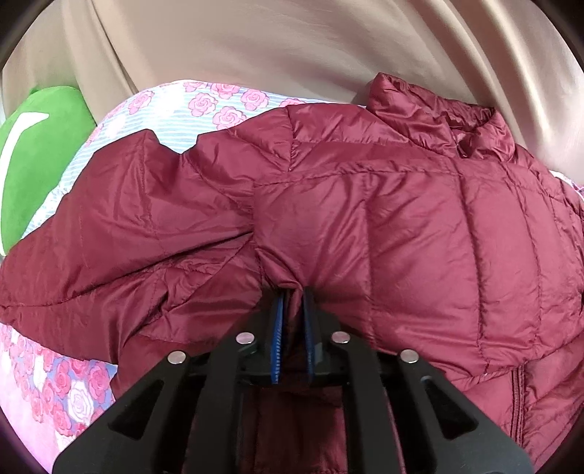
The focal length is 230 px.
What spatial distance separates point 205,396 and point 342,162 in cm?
14.9

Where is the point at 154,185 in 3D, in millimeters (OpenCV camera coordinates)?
(-93, -36, 130)

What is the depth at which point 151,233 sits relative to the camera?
12.0 cm

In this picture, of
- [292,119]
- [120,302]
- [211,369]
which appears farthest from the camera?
[292,119]

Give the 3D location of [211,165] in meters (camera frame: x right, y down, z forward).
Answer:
(-0.058, -0.052, 0.149)

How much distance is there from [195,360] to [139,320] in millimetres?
71

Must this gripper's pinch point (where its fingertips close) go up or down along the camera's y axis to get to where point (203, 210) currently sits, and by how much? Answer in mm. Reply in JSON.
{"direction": "up", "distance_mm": 52}

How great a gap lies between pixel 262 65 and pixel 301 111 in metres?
0.095

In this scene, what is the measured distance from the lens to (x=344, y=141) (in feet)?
0.543

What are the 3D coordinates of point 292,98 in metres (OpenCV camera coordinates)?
(0.002, -0.167, 0.233)

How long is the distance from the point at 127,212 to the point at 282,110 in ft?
0.513

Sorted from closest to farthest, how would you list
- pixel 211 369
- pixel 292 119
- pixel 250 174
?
pixel 211 369 → pixel 250 174 → pixel 292 119

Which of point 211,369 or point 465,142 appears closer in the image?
point 211,369

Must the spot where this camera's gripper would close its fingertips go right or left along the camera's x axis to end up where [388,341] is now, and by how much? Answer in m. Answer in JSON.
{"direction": "right", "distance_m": 0.052}

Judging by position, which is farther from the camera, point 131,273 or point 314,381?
point 131,273

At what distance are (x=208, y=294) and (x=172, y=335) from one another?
0.112 feet

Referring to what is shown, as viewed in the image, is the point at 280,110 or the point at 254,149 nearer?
the point at 254,149

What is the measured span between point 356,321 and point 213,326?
77 mm

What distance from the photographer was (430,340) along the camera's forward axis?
3.92 inches

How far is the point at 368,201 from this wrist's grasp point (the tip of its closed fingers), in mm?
75

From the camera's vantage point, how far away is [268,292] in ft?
0.399

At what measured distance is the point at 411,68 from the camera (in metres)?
0.166

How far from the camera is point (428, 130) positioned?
0.164m

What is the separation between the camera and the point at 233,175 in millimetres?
146

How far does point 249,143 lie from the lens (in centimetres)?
16.1

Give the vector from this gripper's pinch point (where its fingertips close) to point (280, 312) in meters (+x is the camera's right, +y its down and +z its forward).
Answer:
(-0.005, -0.002, -0.036)

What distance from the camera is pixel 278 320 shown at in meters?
0.088
